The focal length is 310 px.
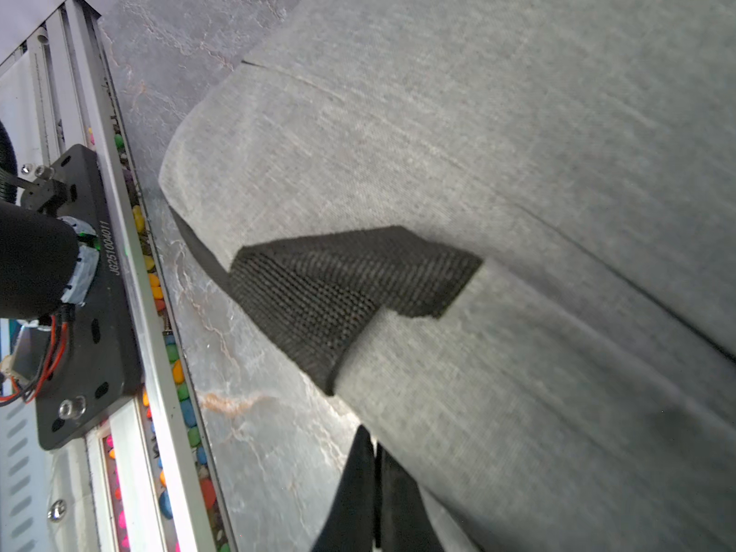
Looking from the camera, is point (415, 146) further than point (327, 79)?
No

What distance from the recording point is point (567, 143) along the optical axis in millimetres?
82

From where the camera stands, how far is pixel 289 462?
0.14 metres

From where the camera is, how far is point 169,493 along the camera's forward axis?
0.16 m

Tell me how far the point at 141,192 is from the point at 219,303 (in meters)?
0.12

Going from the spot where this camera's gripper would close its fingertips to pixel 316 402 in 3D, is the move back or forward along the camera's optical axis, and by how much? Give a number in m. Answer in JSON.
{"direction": "forward", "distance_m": 0.047}

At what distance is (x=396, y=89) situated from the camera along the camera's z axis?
3.95 inches

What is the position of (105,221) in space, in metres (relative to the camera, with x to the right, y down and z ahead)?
(-0.182, -0.035, 0.215)

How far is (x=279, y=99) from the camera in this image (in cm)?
12.1

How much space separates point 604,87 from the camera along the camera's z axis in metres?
0.09

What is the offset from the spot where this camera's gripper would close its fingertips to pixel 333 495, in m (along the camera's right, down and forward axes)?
(-0.016, 0.037, 0.036)

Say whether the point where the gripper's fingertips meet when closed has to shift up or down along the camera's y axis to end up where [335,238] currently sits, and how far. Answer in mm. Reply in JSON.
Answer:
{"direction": "up", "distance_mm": 60}

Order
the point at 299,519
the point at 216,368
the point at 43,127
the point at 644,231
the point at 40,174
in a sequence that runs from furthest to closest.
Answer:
the point at 43,127, the point at 40,174, the point at 216,368, the point at 299,519, the point at 644,231

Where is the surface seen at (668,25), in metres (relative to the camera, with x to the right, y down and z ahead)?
(0.085, -0.066, 0.086)

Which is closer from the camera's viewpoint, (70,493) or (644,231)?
(644,231)

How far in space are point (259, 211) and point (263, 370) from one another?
3.06 inches

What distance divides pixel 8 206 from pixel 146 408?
0.430ft

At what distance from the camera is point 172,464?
0.16 metres

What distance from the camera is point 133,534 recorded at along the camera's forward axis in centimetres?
16.1

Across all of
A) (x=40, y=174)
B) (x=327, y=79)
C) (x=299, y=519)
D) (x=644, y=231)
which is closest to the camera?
(x=644, y=231)

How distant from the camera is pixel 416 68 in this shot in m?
0.10

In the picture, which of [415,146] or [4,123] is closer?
[415,146]

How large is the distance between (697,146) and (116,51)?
0.40 m

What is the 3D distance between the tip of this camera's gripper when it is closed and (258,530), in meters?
0.09

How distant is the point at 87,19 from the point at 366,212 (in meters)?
0.42

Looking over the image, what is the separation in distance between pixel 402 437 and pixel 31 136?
1.301 feet

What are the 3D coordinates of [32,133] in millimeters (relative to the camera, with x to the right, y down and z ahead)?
(-300, -119, 276)
